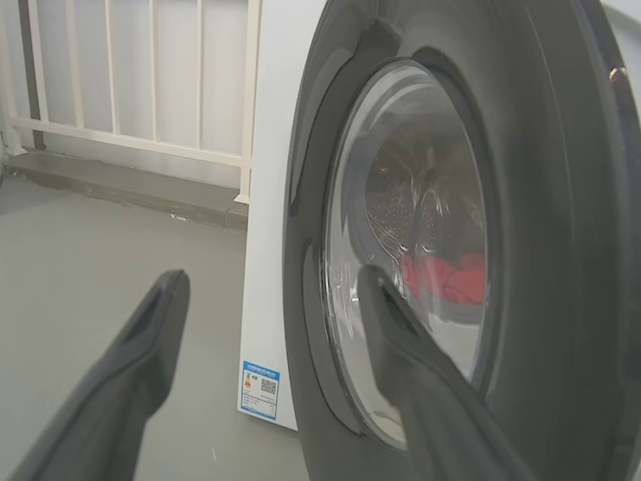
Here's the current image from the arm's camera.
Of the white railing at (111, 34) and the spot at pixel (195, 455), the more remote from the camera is the white railing at (111, 34).
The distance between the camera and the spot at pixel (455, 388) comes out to 0.07m.
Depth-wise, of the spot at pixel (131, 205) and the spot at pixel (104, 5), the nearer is the spot at pixel (104, 5).
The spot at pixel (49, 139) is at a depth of 1.84m.
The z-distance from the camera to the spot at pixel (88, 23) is 1.50m.
